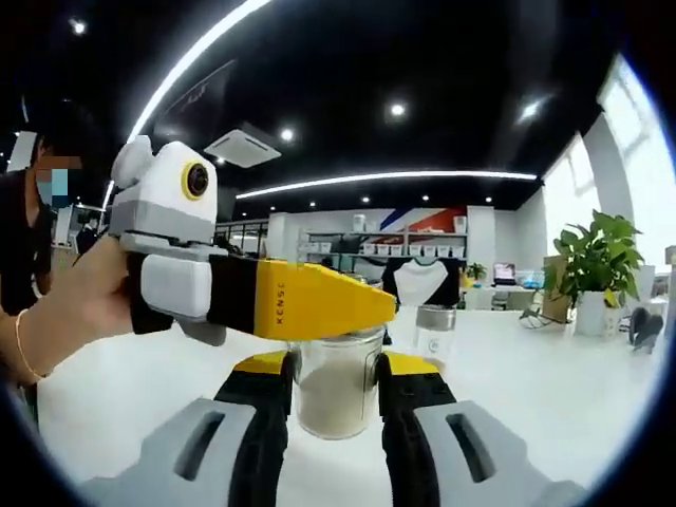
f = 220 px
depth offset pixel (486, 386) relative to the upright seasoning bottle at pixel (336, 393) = 14 cm.
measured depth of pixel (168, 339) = 32 cm.
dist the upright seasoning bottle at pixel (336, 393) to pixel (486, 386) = 30 cm.
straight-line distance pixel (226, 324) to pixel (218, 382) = 25 cm.
